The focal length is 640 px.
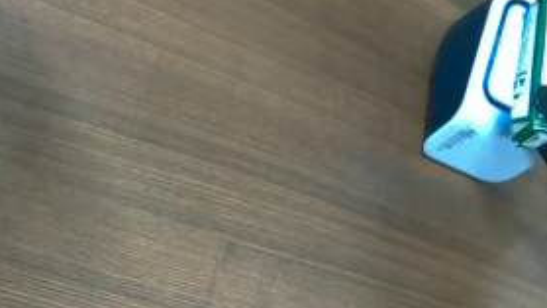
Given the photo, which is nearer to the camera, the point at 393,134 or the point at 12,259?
the point at 12,259

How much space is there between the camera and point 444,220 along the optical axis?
0.477m

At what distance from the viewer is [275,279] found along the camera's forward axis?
398 mm

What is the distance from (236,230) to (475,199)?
0.211 m

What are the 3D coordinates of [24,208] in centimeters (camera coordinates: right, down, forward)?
(-13.3, 3.0, 34.7)

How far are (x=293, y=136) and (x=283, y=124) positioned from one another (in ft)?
0.035

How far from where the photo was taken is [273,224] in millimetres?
411

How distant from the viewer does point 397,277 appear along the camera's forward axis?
440 mm

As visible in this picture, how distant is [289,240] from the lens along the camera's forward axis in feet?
1.352

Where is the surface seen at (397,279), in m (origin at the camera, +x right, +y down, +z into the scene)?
(0.087, 0.088, 0.439)

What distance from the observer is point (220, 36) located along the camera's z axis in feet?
1.451

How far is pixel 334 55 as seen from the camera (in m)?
0.483

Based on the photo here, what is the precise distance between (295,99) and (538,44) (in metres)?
0.176

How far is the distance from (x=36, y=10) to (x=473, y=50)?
29.6cm

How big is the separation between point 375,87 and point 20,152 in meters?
0.260

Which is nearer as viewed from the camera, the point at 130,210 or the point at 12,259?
the point at 12,259

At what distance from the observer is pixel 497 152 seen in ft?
1.537

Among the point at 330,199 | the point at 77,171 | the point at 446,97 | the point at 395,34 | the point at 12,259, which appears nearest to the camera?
the point at 12,259

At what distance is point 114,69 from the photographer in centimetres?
39.9

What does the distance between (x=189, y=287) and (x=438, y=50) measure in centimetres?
29.9

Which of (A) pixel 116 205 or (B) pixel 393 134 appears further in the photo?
(B) pixel 393 134

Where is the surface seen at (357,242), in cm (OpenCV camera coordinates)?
(5.9, 6.1, 43.6)

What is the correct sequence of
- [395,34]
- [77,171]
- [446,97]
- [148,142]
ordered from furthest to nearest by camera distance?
[395,34] → [446,97] → [148,142] → [77,171]
